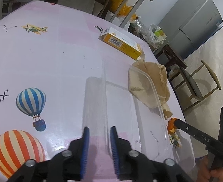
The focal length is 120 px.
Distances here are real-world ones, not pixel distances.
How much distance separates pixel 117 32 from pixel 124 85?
201mm

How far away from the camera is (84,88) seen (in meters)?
0.189

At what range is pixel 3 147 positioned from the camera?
77 mm

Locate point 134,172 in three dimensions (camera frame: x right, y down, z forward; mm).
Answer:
(15, 46, 58)

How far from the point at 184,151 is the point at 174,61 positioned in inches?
51.27

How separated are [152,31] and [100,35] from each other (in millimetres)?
2005

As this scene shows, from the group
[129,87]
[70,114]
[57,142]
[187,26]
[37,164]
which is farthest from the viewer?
[187,26]

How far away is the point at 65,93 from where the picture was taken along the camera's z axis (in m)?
0.164

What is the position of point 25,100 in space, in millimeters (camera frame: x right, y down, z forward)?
(-109, 10, 125)

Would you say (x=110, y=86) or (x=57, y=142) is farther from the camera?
(x=110, y=86)

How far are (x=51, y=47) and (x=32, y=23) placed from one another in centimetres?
12.7

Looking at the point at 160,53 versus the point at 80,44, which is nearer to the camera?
the point at 80,44

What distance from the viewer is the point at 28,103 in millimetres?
125

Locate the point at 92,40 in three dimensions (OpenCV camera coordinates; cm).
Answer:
(-4.9, -13.8, 30.3)

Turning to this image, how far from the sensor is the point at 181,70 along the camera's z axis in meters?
1.170

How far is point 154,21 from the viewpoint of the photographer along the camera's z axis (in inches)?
74.57

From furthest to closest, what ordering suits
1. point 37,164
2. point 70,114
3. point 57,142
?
point 70,114 > point 57,142 > point 37,164

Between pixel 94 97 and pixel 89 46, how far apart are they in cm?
14.8

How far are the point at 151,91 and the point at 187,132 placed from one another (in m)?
0.125

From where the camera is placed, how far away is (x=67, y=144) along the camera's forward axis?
4.86 inches

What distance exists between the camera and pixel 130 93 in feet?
0.798

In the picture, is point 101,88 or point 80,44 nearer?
point 101,88

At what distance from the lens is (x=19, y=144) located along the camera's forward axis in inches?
3.56
